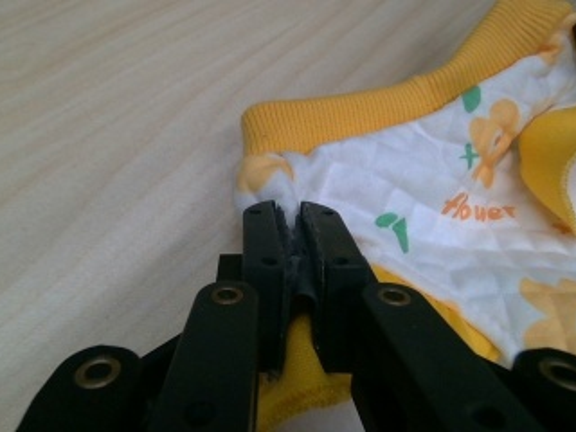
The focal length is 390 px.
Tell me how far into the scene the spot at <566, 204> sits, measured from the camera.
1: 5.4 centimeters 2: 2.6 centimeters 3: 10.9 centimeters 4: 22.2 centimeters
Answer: 3: 10.9 centimeters
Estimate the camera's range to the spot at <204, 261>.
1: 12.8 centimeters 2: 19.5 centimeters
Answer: 1: 12.8 centimeters
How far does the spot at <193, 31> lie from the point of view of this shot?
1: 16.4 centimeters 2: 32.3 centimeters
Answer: 1: 16.4 centimeters
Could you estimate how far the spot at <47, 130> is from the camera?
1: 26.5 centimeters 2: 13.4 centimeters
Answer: 2: 13.4 centimeters
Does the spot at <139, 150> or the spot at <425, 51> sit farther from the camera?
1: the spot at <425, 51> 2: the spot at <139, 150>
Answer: 1: the spot at <425, 51>
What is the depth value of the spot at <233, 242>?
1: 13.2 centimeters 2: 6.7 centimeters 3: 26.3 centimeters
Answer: 1: 13.2 centimeters
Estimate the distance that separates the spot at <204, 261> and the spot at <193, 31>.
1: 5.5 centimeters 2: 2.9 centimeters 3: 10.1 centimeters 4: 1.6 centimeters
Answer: 3: 10.1 centimeters
